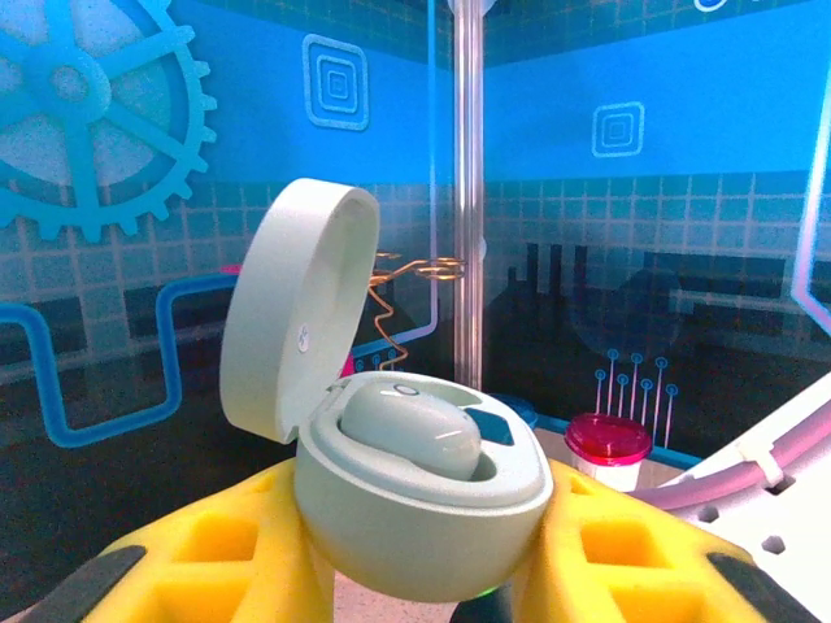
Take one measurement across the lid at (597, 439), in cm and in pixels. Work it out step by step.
Real size: about 9.7 cm
Opposite edges: (565, 439), (651, 439)
Apparent size = 651 - 565 = 86 px
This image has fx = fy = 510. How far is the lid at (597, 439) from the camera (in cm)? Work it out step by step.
Depth = focal length * real size / apparent size = 510 * 9.7 / 86 = 57.5 cm
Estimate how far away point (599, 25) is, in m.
0.730
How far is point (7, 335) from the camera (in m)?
0.450
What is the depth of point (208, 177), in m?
0.575
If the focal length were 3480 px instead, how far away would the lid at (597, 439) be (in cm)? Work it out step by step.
Depth = focal length * real size / apparent size = 3480 * 9.7 / 86 = 392.5 cm
